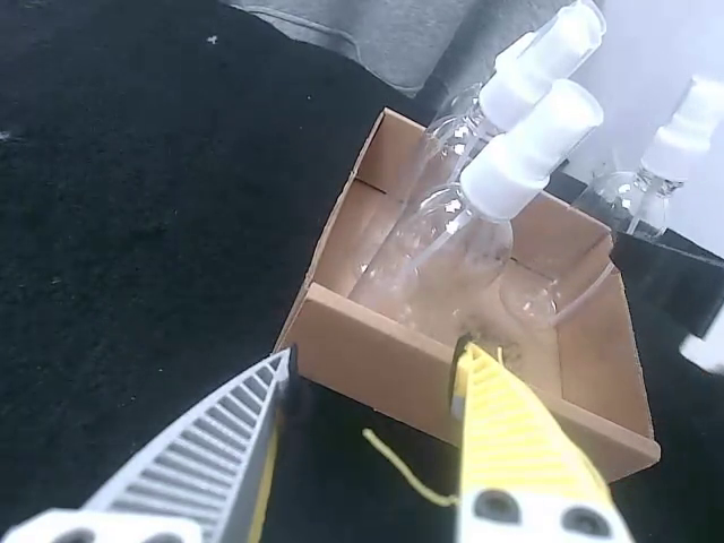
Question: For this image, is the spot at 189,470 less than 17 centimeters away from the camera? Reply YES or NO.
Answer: YES.

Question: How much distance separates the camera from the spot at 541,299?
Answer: 31.9 centimeters.

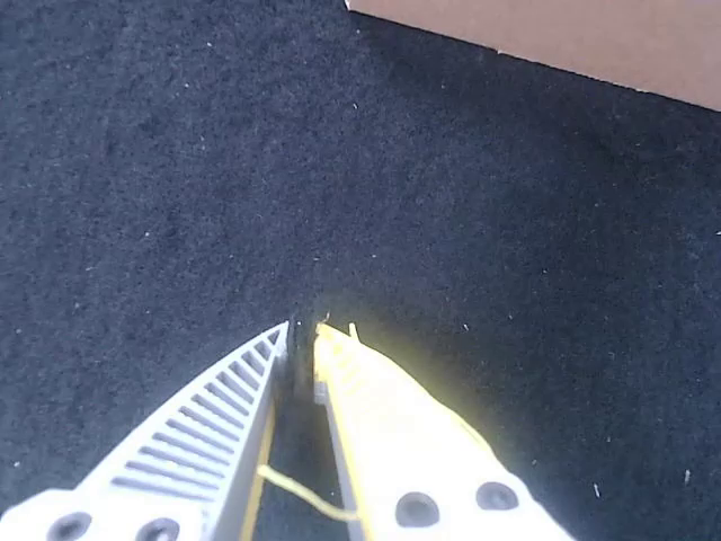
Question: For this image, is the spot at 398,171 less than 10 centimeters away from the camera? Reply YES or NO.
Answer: NO.

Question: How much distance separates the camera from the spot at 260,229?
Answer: 15.0 centimeters.

